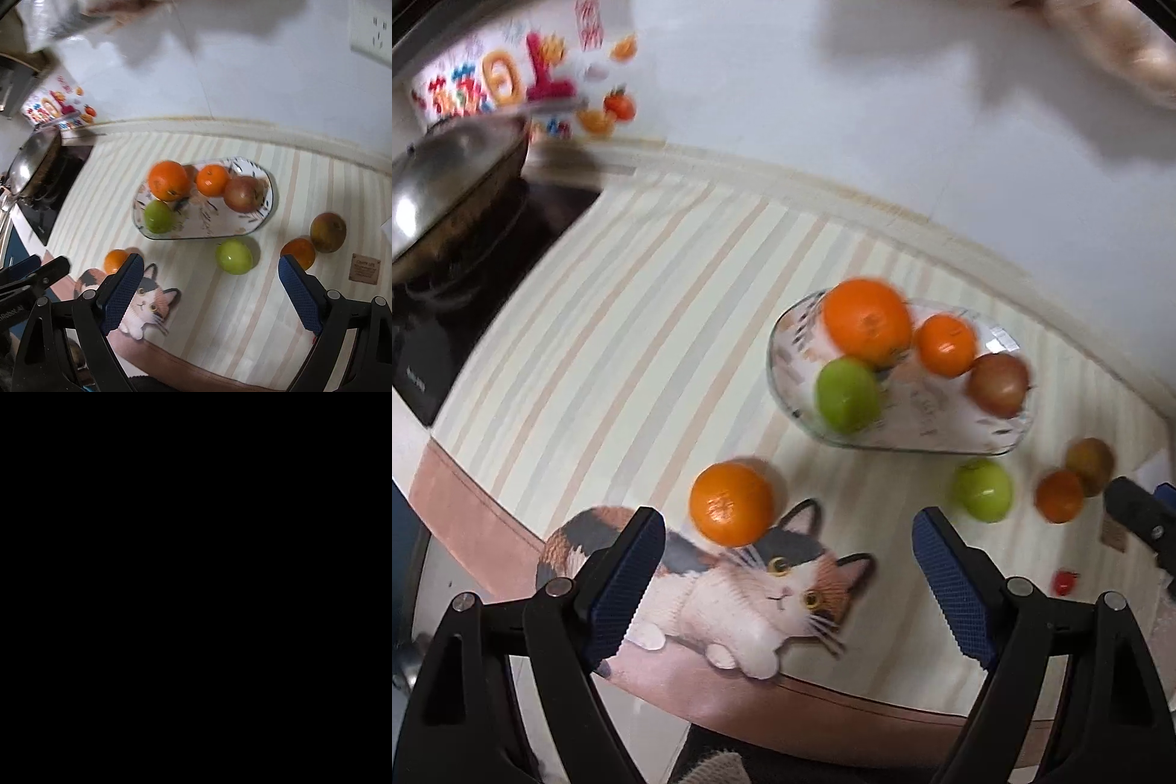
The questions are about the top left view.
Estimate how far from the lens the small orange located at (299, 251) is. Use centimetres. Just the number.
22.8
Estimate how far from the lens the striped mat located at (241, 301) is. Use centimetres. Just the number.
26.1
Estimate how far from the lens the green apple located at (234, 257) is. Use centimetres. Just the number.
25.9
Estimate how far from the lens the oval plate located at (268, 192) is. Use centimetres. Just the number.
30.7
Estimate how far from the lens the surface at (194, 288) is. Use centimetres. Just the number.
29.4
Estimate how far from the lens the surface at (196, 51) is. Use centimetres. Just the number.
25.9
